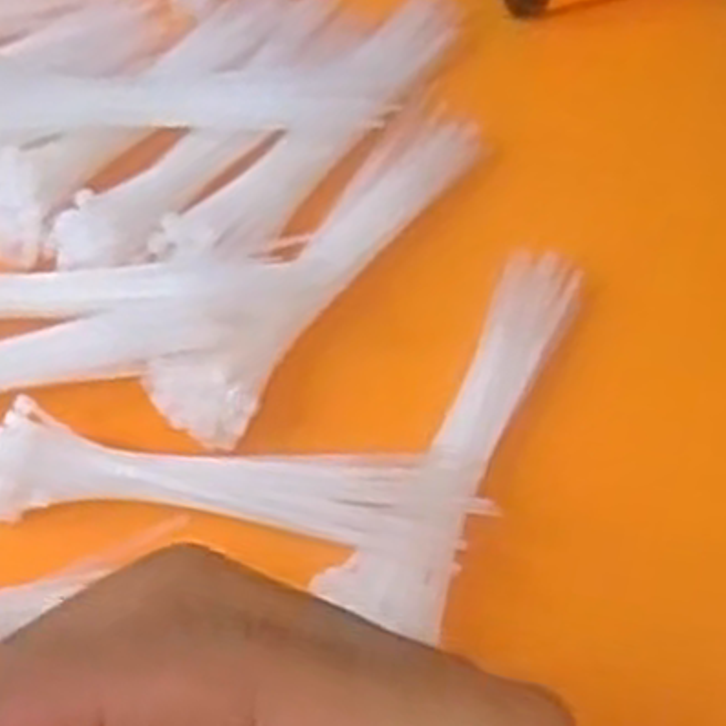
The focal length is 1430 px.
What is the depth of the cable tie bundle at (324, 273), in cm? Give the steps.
Edges: (170, 429), (473, 132)
Physical span ≈ 9.5 cm
Span in the image = √((473 − 170)² + (429 − 132)²) = 424 px
Depth = focal length × physical span / span in the image = 1430 × 9.5 / 424 = 32.0 cm
